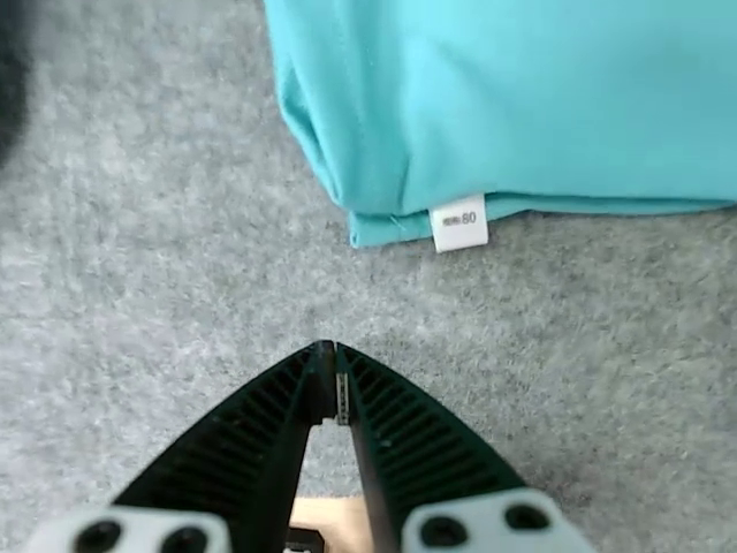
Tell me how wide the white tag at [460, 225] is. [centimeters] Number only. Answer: 1.5
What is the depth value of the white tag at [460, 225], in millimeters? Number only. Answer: 141
